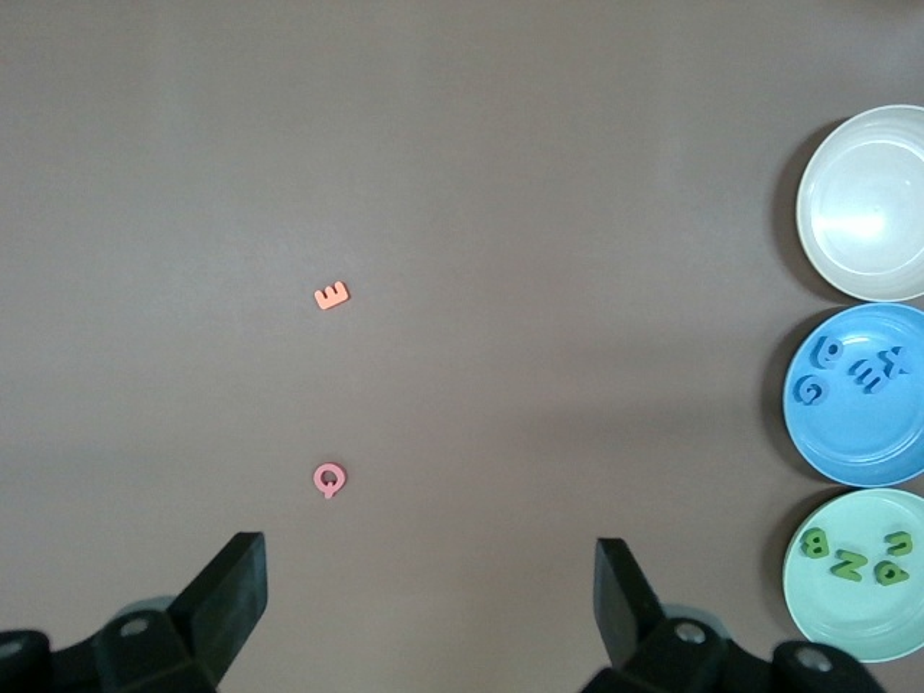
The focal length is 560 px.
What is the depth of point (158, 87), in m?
0.568
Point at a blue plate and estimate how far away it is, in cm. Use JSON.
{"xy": [855, 378], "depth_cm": 60.4}
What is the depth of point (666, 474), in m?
0.615
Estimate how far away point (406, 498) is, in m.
0.613
